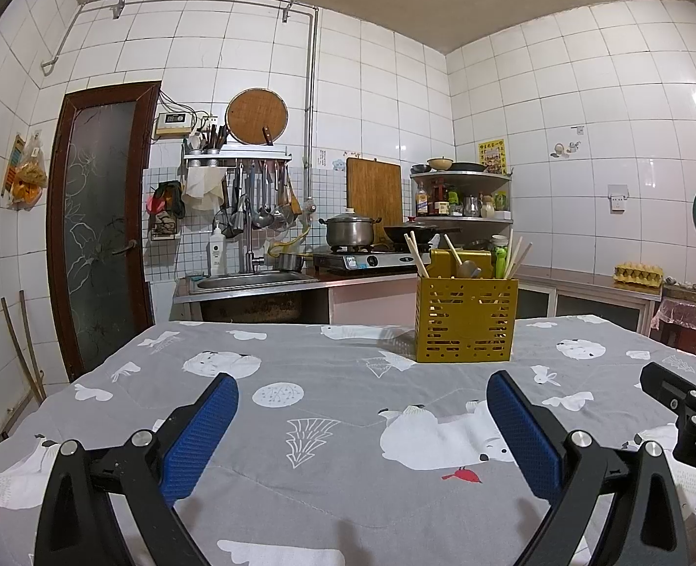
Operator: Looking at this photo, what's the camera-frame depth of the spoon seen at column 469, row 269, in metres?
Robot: ~0.43 metres.
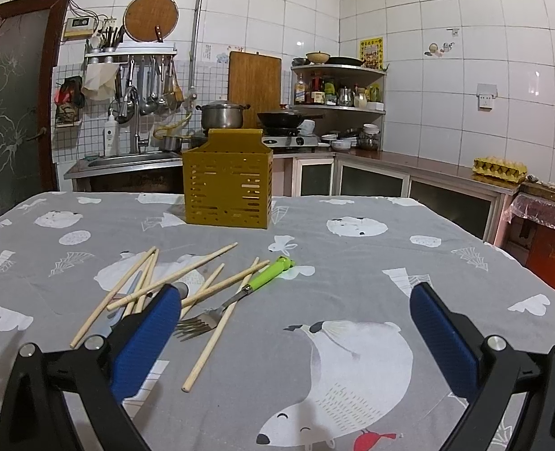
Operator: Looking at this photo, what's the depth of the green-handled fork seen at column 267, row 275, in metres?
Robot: ~0.32 metres.
